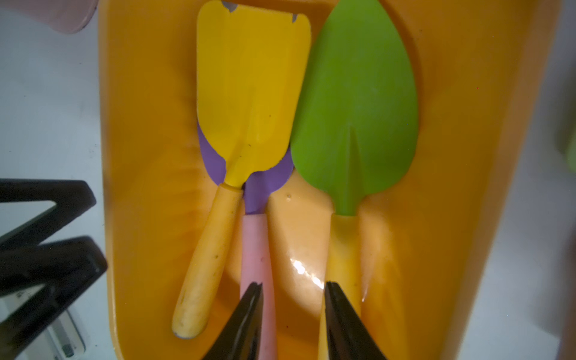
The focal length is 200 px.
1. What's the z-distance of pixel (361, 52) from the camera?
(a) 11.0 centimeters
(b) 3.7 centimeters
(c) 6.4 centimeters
(a)
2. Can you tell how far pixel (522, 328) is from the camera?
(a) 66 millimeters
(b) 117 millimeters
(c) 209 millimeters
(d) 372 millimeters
(b)
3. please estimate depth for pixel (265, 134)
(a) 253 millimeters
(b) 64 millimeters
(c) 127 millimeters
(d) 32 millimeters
(c)
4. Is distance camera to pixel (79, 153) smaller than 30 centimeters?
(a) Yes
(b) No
(a)
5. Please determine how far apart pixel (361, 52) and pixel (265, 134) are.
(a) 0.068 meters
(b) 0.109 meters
(a)
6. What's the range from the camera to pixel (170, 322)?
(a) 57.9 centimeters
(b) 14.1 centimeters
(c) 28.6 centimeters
(b)
